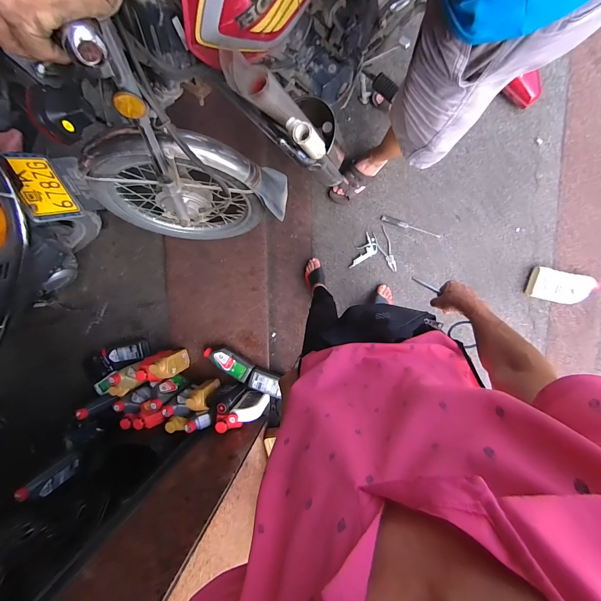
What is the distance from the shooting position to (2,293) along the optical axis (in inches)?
38.83

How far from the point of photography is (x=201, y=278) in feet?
4.712

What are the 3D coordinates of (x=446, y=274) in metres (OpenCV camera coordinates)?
(0.621, -0.108, 1.255)

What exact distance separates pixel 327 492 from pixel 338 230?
3.782 ft

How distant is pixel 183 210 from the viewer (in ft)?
3.332

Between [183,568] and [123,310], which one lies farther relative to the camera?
[123,310]

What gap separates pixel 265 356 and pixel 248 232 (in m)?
0.579

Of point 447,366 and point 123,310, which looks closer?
point 447,366

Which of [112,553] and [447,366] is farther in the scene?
[112,553]

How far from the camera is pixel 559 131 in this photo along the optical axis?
44.90 inches

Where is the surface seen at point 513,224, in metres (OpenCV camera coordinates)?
(0.857, -0.305, 1.193)

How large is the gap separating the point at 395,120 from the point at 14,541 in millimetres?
1789

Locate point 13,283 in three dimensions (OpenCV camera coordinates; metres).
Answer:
(-0.965, -0.058, 0.997)

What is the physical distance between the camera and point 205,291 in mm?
1453

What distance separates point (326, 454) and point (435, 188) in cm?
123.2

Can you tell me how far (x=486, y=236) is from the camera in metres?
1.208

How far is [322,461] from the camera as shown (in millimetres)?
289

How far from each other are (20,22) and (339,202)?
114.8cm

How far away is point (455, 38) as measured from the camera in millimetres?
433

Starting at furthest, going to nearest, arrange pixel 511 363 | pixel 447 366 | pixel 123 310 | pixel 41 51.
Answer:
pixel 123 310
pixel 447 366
pixel 511 363
pixel 41 51

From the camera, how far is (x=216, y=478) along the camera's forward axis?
1016mm

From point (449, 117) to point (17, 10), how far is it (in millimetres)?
617

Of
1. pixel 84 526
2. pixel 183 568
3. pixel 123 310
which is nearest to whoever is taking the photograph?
pixel 183 568
